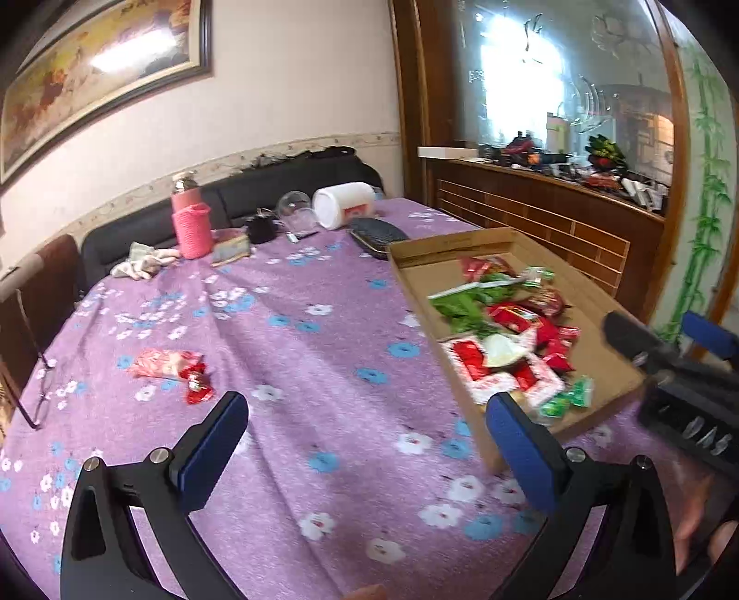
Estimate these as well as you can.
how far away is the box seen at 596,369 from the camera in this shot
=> 196mm.
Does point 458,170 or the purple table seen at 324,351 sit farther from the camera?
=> Point 458,170 is further.
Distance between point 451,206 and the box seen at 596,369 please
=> Approximately 1256mm.
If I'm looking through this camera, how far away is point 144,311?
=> Close to 357mm.
